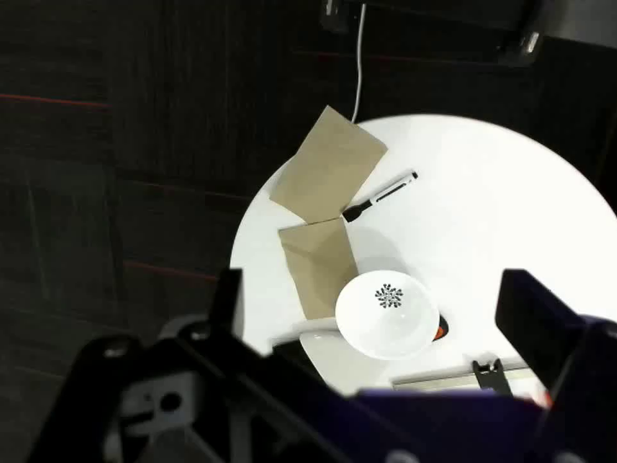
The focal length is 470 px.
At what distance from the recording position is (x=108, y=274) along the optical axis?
5.419ft

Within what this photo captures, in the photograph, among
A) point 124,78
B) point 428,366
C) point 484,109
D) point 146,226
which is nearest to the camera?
point 428,366

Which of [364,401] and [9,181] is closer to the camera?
[364,401]

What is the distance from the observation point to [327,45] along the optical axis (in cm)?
125.1

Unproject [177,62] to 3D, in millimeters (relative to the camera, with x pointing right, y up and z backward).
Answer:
(-377, 487, -1341)

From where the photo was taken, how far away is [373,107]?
4.270ft

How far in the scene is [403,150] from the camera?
66.1cm

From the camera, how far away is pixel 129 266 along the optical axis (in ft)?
5.317

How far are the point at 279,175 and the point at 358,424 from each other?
2.064 ft

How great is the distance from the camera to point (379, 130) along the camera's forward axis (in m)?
0.655

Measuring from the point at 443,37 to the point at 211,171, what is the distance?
74.1cm

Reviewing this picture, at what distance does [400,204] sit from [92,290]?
1.386 m

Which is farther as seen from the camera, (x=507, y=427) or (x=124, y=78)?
(x=124, y=78)

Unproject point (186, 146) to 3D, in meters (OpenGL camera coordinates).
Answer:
(-0.375, 0.261, -1.423)

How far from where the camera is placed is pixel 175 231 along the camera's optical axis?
1534 mm

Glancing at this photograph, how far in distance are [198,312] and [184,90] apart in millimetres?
746

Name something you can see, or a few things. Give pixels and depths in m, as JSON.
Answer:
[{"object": "pen", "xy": [380, 195], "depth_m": 0.689}, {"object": "bowl", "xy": [393, 331], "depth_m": 0.723}]

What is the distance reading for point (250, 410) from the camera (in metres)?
0.089
